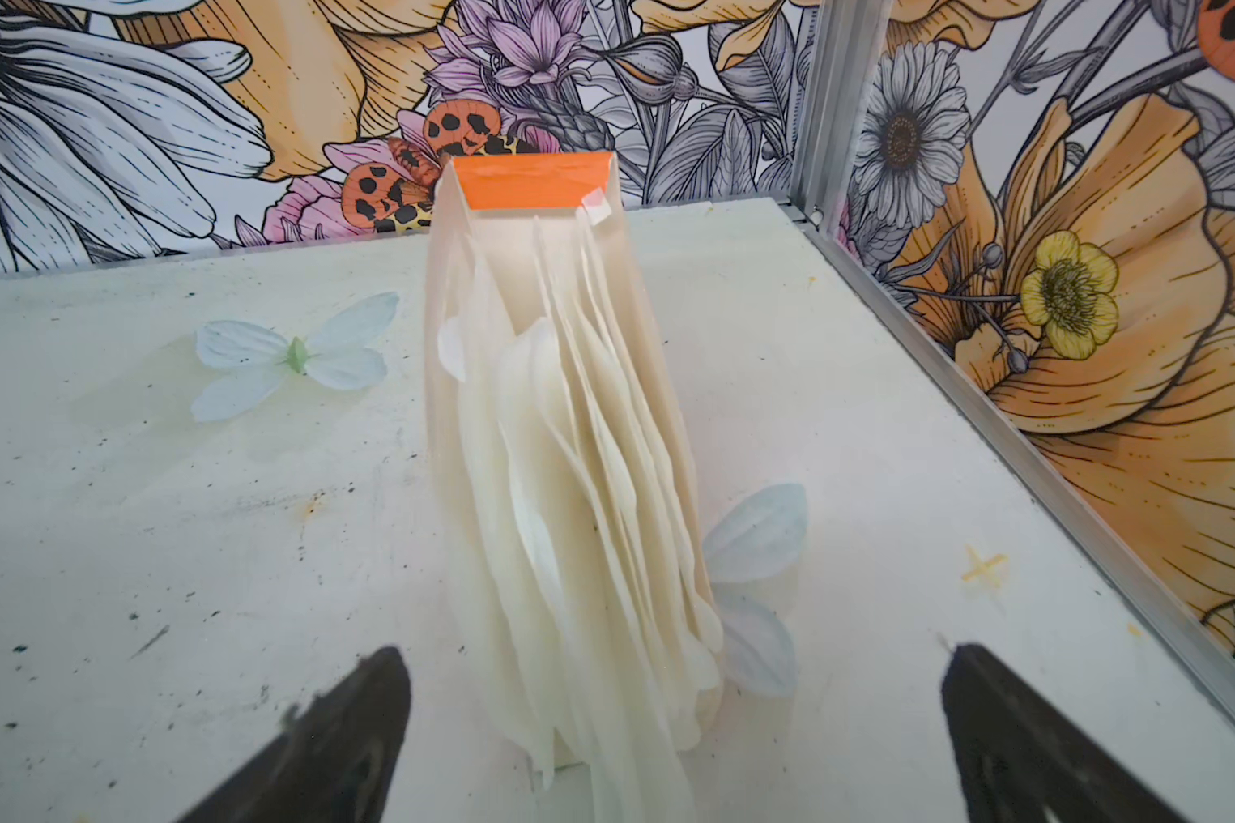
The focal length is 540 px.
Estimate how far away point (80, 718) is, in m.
0.17
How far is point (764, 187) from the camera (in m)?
0.51
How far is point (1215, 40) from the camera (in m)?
0.22
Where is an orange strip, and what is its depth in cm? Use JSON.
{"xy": [534, 181], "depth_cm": 17.3}
